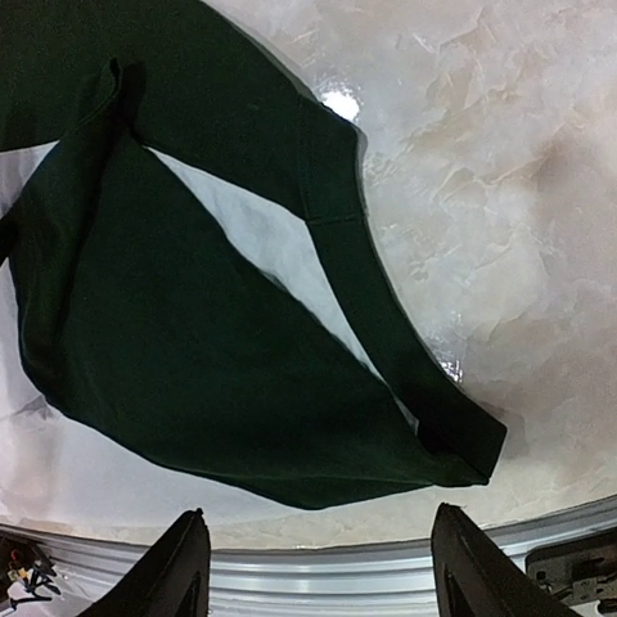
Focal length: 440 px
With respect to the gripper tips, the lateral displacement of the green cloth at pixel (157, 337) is 9.1 centimetres to the left.
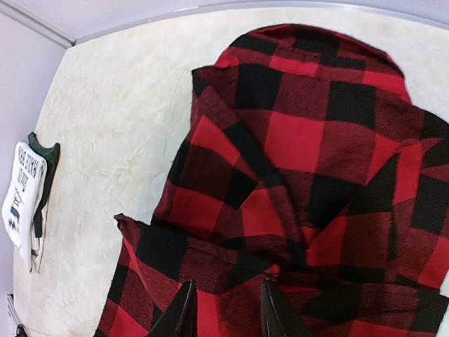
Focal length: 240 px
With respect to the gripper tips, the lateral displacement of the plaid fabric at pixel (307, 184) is 5.3 centimetres to the right.
